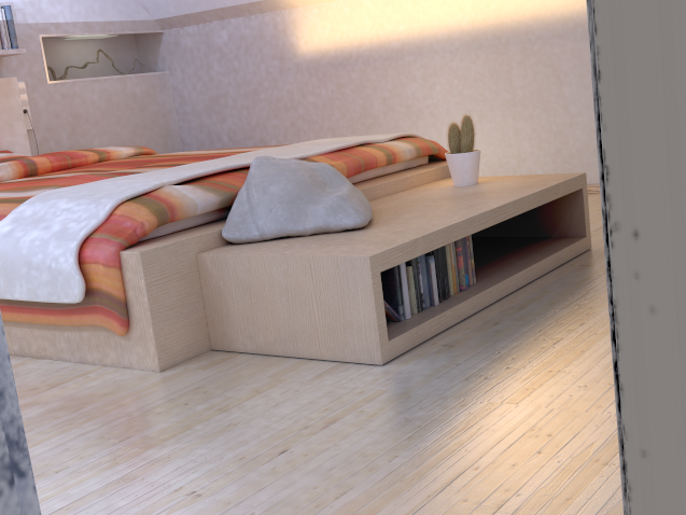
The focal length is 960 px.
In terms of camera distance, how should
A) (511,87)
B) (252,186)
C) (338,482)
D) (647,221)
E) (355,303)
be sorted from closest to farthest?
1. (647,221)
2. (338,482)
3. (355,303)
4. (252,186)
5. (511,87)

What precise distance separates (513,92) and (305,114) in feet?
4.95

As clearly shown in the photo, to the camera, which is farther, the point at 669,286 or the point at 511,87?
the point at 511,87

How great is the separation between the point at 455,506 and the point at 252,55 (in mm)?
5076

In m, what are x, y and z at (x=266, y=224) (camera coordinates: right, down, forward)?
(-0.24, -0.10, 2.98)

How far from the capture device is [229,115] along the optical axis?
21.8 feet

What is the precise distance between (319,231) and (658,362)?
8.20ft

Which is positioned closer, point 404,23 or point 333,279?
point 333,279

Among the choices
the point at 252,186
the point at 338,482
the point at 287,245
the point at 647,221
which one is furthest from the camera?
the point at 252,186

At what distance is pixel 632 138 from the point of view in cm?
48

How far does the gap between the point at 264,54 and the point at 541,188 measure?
3.34 meters

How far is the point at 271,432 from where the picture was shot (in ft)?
7.24

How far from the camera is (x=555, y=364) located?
2.41m

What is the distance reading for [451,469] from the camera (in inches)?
73.7

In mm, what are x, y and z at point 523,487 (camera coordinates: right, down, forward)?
(335, 426, 1748)

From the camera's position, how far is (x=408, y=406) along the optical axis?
226 centimetres

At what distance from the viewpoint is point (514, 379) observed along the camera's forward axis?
2343 mm

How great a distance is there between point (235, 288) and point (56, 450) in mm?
769

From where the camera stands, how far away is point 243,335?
9.46ft

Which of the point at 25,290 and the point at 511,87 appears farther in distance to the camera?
the point at 511,87

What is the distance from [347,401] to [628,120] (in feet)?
6.30

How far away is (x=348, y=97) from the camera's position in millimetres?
6007

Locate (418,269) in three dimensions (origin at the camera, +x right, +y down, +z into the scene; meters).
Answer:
(0.23, 0.04, 2.88)
